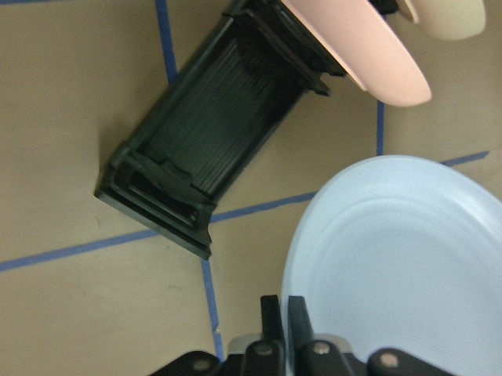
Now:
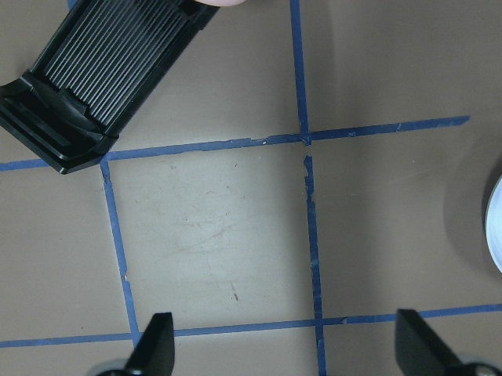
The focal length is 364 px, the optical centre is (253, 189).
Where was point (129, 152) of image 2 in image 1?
[227, 213]
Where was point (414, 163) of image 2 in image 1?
hidden
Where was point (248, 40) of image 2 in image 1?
[338, 98]
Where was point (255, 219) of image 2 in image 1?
hidden
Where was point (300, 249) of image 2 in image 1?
hidden
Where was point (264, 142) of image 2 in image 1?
hidden
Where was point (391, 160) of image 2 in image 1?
hidden
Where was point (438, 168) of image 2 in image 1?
hidden
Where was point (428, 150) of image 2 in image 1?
hidden
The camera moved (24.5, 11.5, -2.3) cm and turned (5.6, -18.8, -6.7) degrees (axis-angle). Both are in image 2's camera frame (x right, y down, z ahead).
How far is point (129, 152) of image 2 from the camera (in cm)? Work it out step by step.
Same point in image 1: (227, 213)
Lens distortion: small
Corrected for the turn = (227, 213) rotated by (-5.6, 18.8, 6.7) degrees = (344, 254)
Shift in x = 344 - 129 = 215 px
Pixels from centre = 344 - 253 = 91 px
Depth = (focal length * move right - pixels from centre * move ahead) / shift = (364 * 24.5 - 91 * (-2.3)) / 215 = (8918 - (-209.3)) / 215 = 9127.3 / 215 = 42.5 cm
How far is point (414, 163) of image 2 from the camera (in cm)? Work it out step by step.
Same point in image 1: hidden, so can't triangulate
Depth ≈ 41.9 cm
